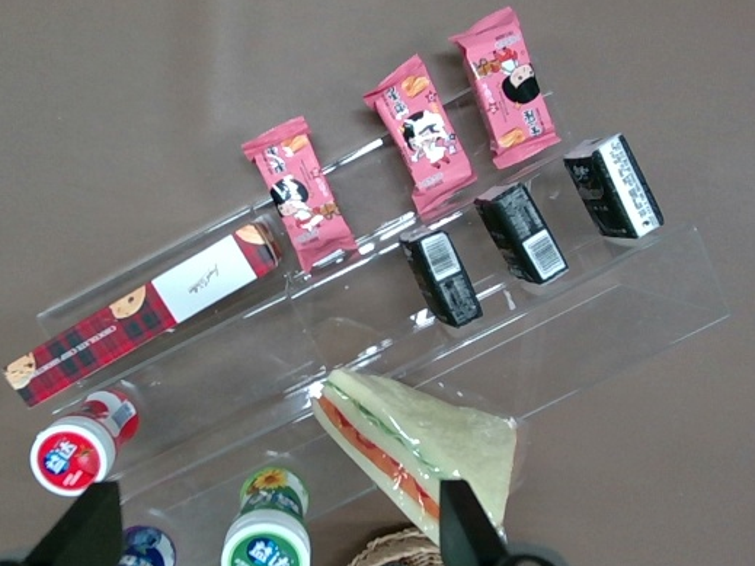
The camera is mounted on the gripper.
### The green-lidded bottle: still ahead of the fingertips after they advance 4 in in the direction they face?
Yes.

### Looking down from my wrist, is the green-lidded bottle off to my left?
Yes.

### Measure how far the green-lidded bottle sits above or below the gripper's centerline in the wrist view. Measure in inches.
4.6 down

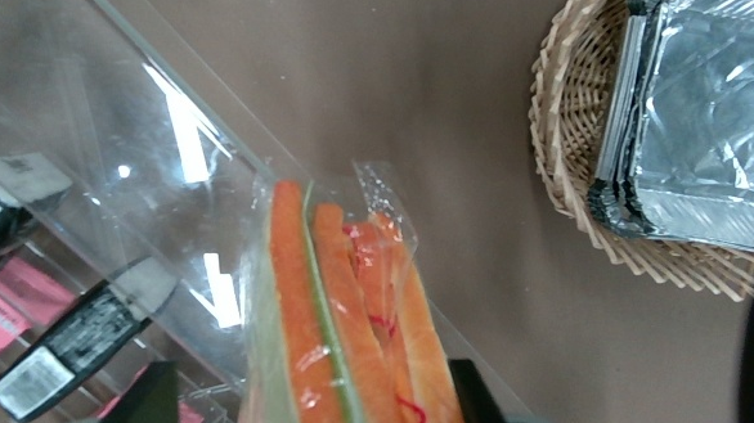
### Looking down from my wrist, is the sandwich located at x=349, y=370 off to my left?
No.

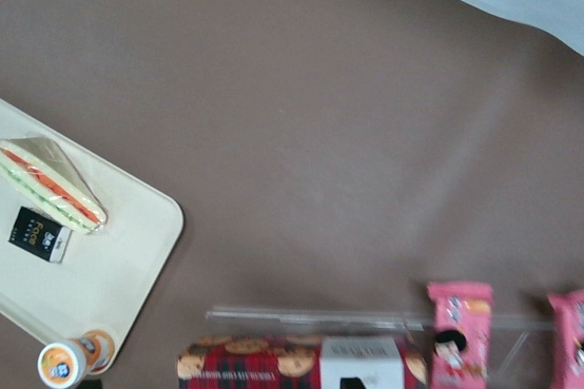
### Looking down from my wrist, is the tray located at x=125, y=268 off to my left?
Yes.

